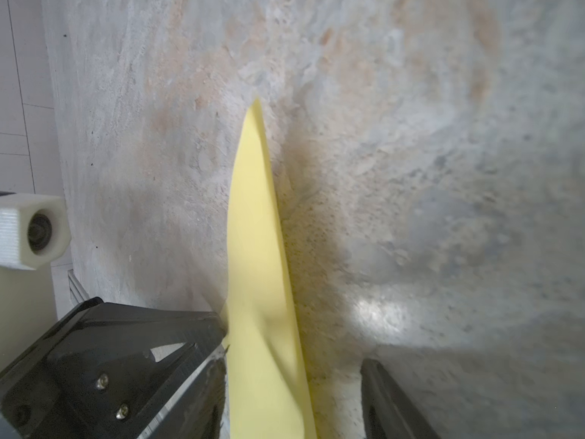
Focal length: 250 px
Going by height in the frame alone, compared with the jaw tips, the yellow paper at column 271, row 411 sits lower.
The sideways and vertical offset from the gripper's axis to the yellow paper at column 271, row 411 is 0.011 m to the left and 0.052 m down.
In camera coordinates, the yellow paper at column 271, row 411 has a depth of 0.133 m.
